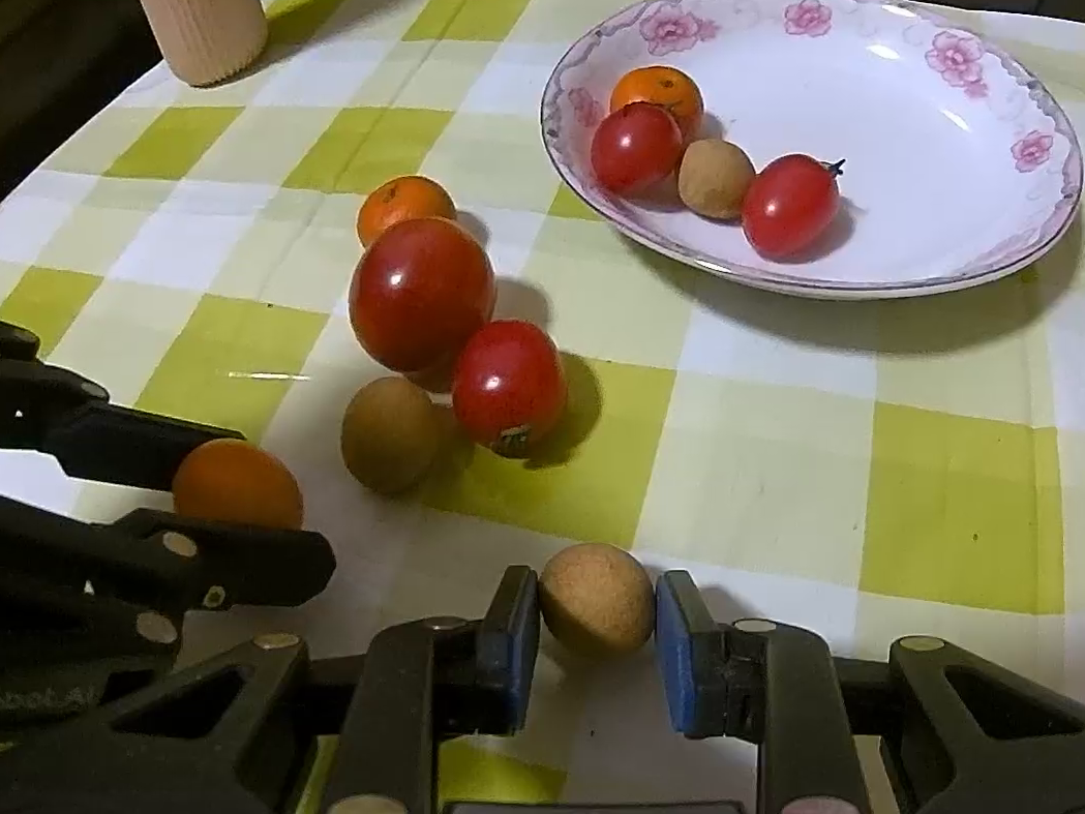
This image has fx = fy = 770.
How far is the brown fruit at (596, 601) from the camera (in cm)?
14.1
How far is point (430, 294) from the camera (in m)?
0.195
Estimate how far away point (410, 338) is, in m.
0.198
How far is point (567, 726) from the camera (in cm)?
16.1
